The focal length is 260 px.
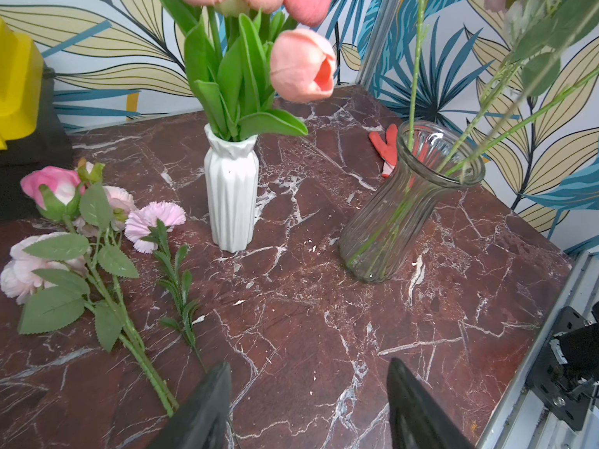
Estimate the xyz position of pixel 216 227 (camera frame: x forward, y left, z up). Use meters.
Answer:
(0.361, 0.114, -0.003)

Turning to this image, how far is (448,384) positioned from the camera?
0.348m

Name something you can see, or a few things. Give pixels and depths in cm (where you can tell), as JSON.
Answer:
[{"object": "clear glass vase", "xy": [410, 208]}, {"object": "white ribbed vase", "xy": [231, 200], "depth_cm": 31.0}]

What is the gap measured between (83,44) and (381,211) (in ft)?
1.754

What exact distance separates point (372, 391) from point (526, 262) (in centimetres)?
43.5

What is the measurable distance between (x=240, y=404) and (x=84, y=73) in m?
0.553

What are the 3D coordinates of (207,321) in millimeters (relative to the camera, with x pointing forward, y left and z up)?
(336, 117, -115)

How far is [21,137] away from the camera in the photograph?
0.275 m

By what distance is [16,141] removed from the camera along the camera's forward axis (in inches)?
10.81

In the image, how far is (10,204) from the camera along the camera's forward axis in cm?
33.8

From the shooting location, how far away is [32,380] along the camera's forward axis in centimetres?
27.2

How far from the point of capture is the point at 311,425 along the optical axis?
29.4 cm

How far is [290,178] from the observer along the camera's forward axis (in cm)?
51.9

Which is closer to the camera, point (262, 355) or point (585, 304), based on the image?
point (262, 355)

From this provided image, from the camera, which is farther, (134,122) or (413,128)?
(134,122)

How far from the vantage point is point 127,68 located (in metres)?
0.489

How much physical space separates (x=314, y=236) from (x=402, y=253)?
15.1 cm
